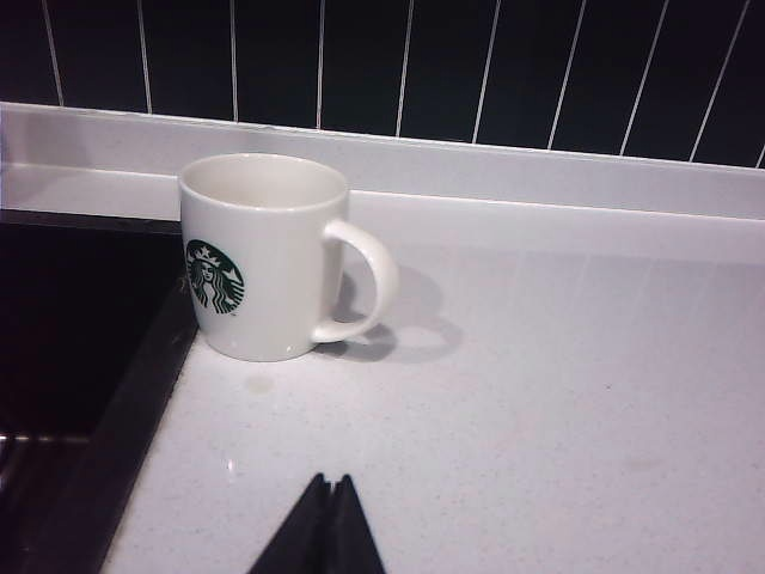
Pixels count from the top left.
sideways alignment to the mug at (262, 257): 0.06 m to the left.
fingers to the mug at (262, 257) forward along the gripper's axis: 0.17 m.
